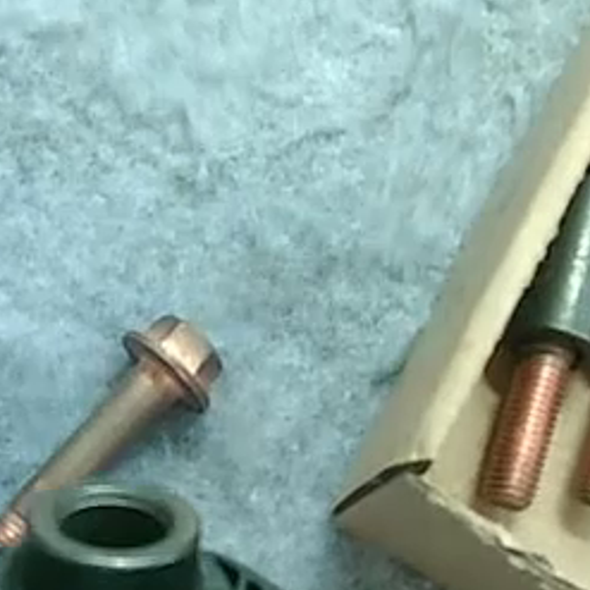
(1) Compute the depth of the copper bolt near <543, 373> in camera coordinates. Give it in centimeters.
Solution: Close to 19.9 centimeters.
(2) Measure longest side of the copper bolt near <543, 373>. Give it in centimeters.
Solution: Roughly 3.1 centimeters.
